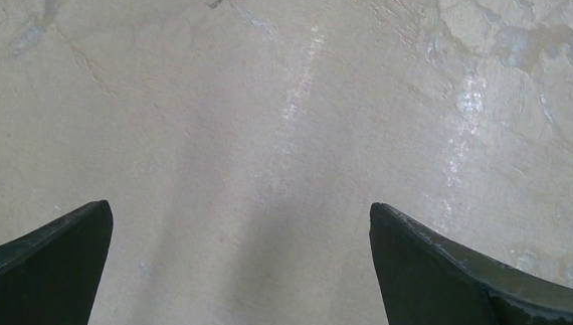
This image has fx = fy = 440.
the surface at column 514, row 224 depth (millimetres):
235
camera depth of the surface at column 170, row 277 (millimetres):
229
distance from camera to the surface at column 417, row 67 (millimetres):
246
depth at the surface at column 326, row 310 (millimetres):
228
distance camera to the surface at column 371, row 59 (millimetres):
246
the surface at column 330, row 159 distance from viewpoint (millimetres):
238
